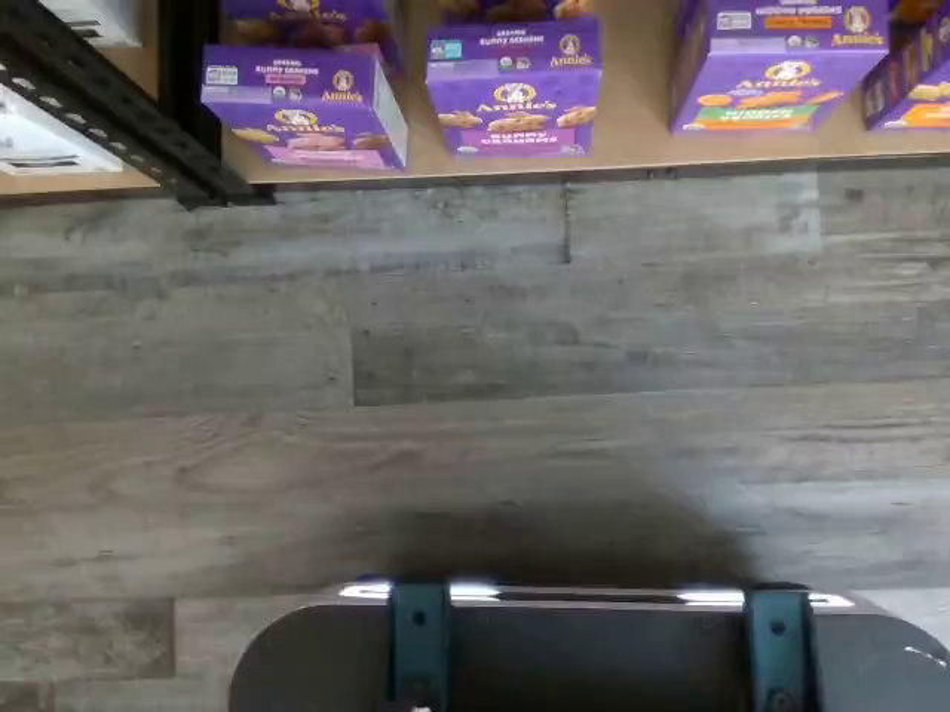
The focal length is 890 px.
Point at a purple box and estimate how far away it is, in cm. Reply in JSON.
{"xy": [312, 107], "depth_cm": 72.0}
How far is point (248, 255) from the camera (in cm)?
98.8
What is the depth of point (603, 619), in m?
0.62
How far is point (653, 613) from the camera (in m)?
0.62
